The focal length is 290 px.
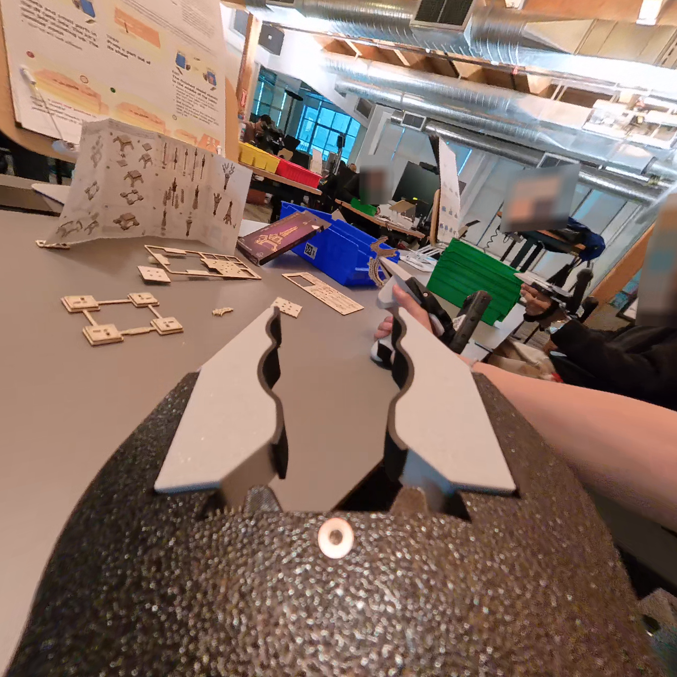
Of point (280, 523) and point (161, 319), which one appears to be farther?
point (161, 319)

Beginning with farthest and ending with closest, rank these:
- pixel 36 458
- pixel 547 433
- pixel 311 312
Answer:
pixel 311 312
pixel 547 433
pixel 36 458

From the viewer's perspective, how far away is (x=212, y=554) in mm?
48

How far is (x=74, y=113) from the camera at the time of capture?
0.416m

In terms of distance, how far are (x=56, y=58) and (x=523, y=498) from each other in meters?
0.686

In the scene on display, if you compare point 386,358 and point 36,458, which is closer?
point 36,458

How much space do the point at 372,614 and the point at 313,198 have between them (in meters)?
4.530

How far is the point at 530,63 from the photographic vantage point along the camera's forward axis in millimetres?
2977

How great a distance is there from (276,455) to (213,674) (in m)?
0.037

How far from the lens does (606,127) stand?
13.808ft

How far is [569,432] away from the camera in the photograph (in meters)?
0.382

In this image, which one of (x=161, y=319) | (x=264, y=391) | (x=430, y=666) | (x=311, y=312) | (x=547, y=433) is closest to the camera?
(x=430, y=666)

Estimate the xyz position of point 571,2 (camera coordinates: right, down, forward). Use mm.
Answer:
(2365, -3417, 2956)

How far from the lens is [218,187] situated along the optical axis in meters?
0.534

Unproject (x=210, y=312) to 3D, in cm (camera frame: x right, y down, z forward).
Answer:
(-17.2, -3.5, 38.7)

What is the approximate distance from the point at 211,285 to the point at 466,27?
13.858 feet

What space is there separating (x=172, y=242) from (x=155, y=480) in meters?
0.577

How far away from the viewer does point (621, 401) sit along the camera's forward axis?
385mm

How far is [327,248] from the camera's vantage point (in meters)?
0.700

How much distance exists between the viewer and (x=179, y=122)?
0.514m

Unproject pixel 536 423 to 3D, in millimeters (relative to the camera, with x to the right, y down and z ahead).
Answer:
(275, 118, 402)

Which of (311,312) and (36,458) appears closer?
(36,458)

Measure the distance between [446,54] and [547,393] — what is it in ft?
19.416
